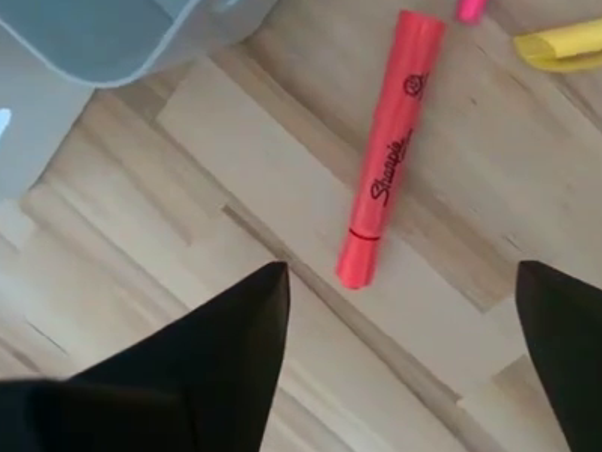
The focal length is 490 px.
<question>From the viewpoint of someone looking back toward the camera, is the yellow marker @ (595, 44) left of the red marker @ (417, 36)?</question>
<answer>Yes</answer>
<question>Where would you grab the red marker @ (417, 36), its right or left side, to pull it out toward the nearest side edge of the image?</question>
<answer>Right</answer>
